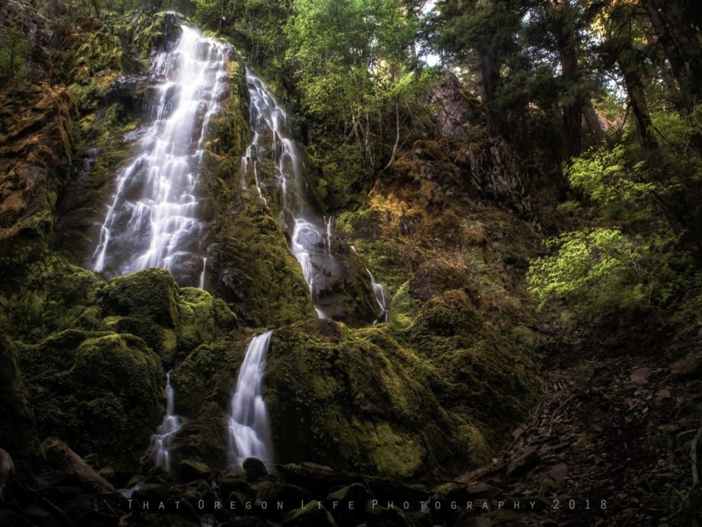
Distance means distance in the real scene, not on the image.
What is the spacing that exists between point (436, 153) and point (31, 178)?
48.3 ft

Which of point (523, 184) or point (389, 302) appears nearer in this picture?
point (389, 302)

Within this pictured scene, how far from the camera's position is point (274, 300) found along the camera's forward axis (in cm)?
1249

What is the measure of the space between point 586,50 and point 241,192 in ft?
45.4

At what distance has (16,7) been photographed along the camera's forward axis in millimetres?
21964

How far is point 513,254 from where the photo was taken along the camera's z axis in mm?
17389

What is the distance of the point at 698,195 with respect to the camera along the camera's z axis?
8.25 meters

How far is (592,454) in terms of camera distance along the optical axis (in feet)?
20.6

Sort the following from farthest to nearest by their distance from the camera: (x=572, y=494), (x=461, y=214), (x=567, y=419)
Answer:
(x=461, y=214) > (x=567, y=419) > (x=572, y=494)

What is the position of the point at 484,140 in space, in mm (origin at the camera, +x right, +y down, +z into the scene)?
(5951, -5502, 21157)

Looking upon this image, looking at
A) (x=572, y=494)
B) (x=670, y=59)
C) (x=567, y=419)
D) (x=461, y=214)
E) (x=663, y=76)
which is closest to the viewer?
(x=572, y=494)

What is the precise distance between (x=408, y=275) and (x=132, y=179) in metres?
9.40

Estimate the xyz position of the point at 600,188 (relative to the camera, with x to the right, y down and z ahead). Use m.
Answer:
(4.60, -1.38, 8.66)

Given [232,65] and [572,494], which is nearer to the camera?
[572,494]

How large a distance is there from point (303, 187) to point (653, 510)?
15835 mm

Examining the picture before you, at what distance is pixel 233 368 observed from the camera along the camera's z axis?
8.90 meters

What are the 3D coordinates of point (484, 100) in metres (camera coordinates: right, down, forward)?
(6.17, -7.52, 21.93)

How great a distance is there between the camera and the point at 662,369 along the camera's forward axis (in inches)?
290

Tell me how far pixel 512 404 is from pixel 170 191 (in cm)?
1171

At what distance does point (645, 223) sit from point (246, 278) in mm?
9671

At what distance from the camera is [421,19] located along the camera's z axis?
21.1 m

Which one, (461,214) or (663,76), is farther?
(461,214)

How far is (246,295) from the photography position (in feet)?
39.7
